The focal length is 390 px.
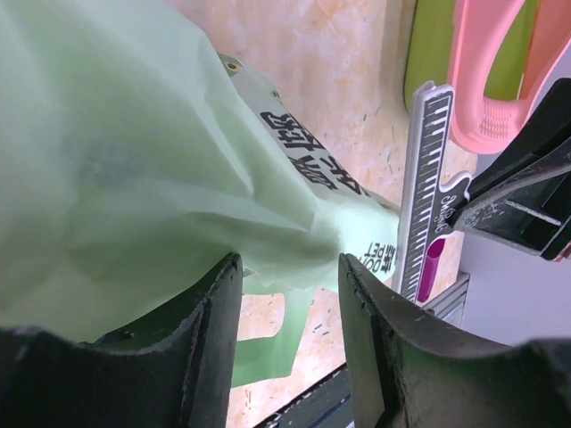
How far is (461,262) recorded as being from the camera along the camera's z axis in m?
0.939

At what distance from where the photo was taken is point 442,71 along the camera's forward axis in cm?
45.6

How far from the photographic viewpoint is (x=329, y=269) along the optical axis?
0.535 feet

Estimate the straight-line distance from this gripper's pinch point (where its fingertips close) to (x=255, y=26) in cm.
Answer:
25.0

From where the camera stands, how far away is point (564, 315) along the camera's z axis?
80.7 centimetres

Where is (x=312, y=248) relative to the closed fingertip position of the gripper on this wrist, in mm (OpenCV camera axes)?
(9, -6, 5)

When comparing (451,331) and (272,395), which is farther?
(272,395)

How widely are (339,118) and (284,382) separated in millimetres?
321

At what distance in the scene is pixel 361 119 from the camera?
0.464 m

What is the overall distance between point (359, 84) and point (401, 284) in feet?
0.983

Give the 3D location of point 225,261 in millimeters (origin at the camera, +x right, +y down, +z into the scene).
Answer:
(-21, 16, 132)

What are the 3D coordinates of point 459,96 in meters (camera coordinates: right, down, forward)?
(0.203, -0.137, 0.445)

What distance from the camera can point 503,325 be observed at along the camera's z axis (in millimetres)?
897

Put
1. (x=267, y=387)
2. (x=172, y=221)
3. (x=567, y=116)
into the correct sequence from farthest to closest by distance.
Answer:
(x=267, y=387) > (x=567, y=116) > (x=172, y=221)

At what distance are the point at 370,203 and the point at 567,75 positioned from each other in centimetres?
79.3

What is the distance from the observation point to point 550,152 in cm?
21.8

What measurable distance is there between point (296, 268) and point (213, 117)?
6.9 cm

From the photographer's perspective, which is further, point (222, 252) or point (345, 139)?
point (345, 139)

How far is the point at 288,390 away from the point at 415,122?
0.410 metres

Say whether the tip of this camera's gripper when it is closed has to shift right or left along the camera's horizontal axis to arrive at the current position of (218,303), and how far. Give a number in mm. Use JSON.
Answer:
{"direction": "left", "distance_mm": 19}

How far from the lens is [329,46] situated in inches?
15.52

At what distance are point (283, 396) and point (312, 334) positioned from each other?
0.082 meters

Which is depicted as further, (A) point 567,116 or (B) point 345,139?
(B) point 345,139

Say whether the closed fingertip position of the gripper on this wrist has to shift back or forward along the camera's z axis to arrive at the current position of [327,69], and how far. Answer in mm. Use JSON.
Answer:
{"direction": "forward", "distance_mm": 252}

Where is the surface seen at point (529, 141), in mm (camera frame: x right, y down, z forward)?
(147, -44, 228)

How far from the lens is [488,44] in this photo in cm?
42.0

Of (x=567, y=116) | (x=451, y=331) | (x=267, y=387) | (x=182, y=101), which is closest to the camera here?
(x=451, y=331)
